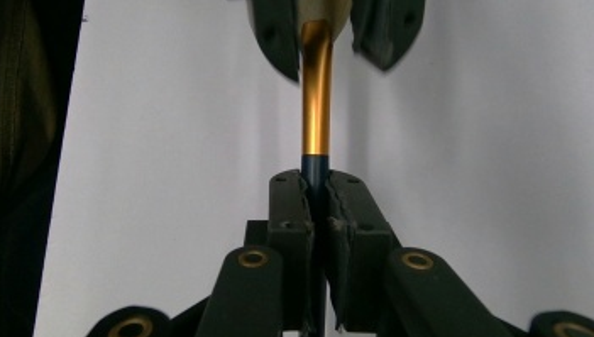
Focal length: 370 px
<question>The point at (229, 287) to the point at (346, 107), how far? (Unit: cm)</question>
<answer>10.1 centimeters</answer>
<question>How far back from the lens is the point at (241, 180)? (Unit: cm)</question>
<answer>13.9 centimeters</answer>
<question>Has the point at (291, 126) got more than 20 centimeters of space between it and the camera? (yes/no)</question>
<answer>No</answer>
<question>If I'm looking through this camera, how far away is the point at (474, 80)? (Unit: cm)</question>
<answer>14.8 centimeters</answer>
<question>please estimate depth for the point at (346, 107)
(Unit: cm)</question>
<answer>14.6 centimeters</answer>
